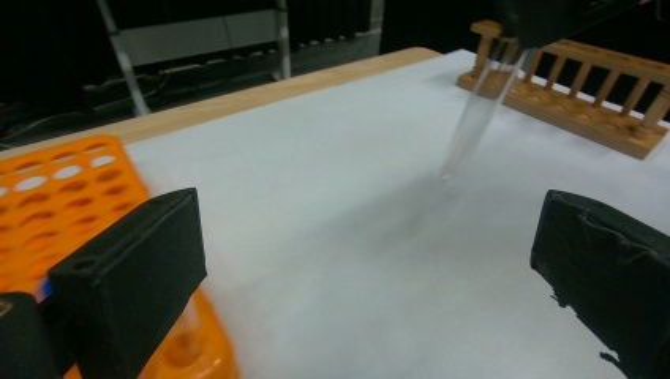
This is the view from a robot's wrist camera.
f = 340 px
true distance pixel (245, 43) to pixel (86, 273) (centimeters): 188.5
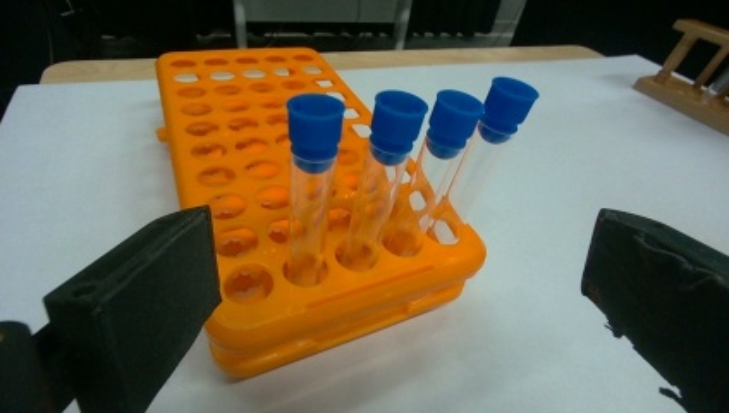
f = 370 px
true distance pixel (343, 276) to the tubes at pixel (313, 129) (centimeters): 7.2
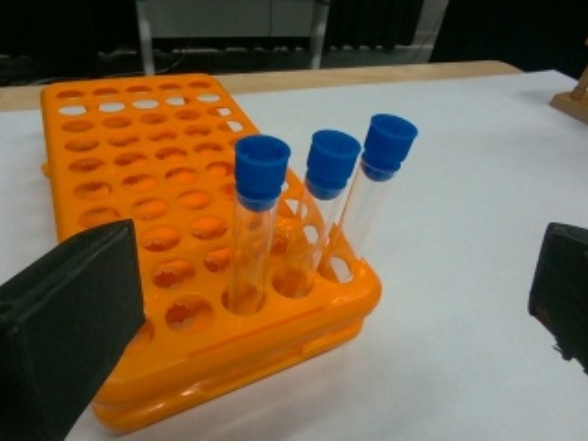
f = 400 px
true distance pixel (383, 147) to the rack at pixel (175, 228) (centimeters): 10.7
